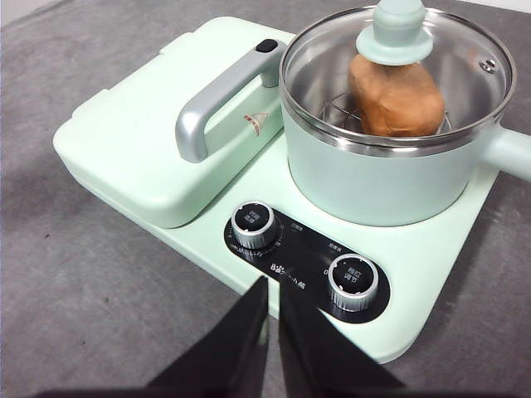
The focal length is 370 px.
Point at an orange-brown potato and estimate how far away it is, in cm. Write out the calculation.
Location: (399, 99)
Opposite edges: (353, 94), (443, 100)
Span in the image = sqrt((443 - 353)^2 + (100 - 94)^2) = 90 px
True span: about 6.6 cm
Depth = focal length * true span / span in the image = 370 * 6.6 / 90 = 27.1 cm
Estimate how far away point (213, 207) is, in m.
0.316
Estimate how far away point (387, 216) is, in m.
0.281
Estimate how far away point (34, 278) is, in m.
0.358
